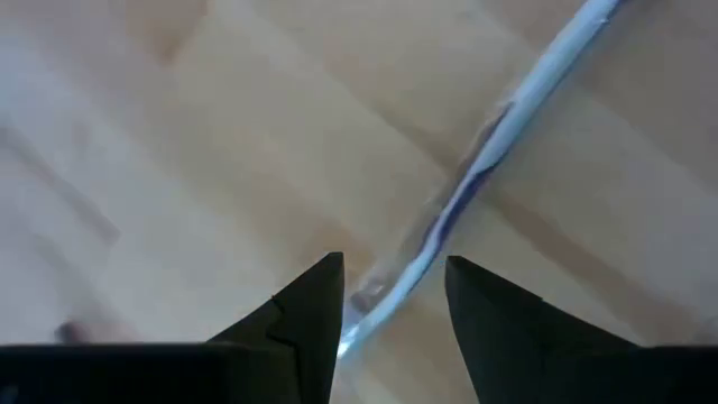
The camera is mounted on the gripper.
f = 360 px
Camera distance of the point at (290, 81)?
Options: 0.067 m | 0.137 m
Answer:
0.137 m
How much distance separates the camera from the single wrapped toothbrush at (485, 173)?
Options: 0.124 m | 0.204 m
Answer:
0.124 m
Tell me the distance between the camera and the point at (609, 223).
Options: 0.738 m | 0.215 m | 0.116 m | 0.399 m
Answer:
0.116 m
Of the point at (436, 52) and the point at (434, 378), is the latter farther from the camera?
Options: Yes | No
Answer:
Yes
Depth check: is the point at (393, 242) in front of the point at (487, 72) from the camera's point of view?
Options: No | Yes
Answer:
No
What's the distance from my viewpoint to the point at (388, 386)?
Options: 0.301 m | 0.155 m
Answer:
0.155 m
The point at (393, 242) from the single wrapped toothbrush at (485, 173), distance?
Options: 0.042 m | 0.069 m
Answer:
0.042 m
